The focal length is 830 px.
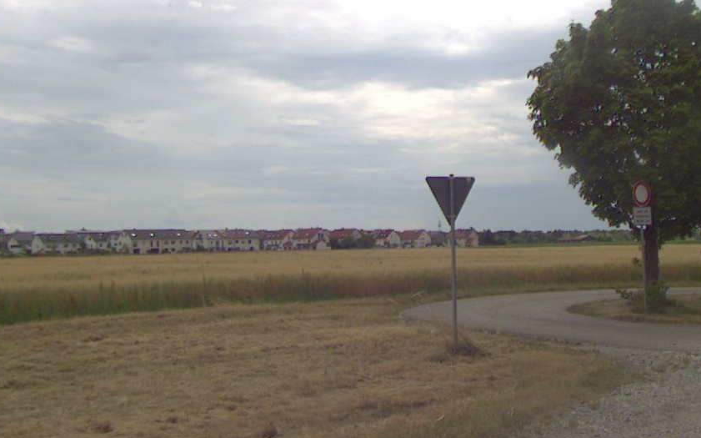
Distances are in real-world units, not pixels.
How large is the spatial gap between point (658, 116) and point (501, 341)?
9.06 m

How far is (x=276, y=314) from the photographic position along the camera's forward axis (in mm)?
19289

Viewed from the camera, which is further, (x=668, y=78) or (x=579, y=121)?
(x=579, y=121)

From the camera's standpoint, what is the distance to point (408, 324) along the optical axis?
17.5 m

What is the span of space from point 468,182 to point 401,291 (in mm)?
15259

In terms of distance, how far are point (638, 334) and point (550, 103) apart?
323 inches

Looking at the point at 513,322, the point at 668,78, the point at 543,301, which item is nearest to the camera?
the point at 513,322

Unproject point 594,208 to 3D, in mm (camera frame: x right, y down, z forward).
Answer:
(6788, -263, 22855)

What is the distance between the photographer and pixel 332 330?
16.3 m

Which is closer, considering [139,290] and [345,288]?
[139,290]

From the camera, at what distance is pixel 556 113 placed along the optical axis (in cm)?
2162

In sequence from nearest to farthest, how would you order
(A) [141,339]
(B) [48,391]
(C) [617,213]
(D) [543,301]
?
(B) [48,391] → (A) [141,339] → (C) [617,213] → (D) [543,301]

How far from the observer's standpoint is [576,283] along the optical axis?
32.9 m

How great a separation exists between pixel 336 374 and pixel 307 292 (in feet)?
54.5

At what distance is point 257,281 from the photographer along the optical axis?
84.5 feet

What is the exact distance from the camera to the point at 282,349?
522 inches

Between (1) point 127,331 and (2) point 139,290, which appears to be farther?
(2) point 139,290

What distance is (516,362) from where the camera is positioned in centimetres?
1143

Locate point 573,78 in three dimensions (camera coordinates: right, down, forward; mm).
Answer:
(5543, -3332, 20599)

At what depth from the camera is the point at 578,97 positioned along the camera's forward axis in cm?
2086

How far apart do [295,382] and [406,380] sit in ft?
4.53

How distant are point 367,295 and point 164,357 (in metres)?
14.5

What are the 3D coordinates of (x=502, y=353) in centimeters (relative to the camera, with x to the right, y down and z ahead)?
(230, 196, 1241)
